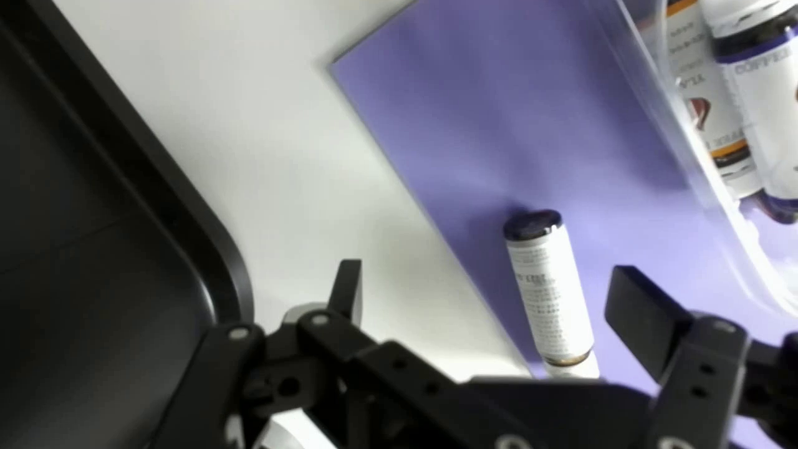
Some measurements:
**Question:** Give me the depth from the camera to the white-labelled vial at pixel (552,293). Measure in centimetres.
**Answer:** ~18.0 centimetres

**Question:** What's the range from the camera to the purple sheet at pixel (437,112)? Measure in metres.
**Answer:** ~0.182 metres

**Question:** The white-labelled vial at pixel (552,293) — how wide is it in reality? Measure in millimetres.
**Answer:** ~23 millimetres

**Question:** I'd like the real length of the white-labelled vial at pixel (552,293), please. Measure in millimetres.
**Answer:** ~66 millimetres

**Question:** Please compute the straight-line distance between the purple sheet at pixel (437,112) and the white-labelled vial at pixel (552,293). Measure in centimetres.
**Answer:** ~8.5 centimetres

